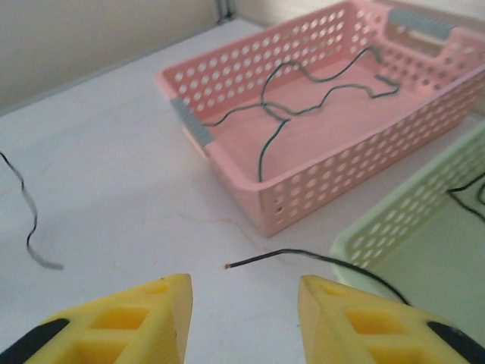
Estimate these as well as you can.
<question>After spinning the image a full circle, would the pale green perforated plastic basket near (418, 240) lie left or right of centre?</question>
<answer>Right</answer>
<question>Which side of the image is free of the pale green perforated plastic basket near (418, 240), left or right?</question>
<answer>Left</answer>
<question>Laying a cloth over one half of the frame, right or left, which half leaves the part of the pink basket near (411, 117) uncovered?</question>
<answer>Left</answer>
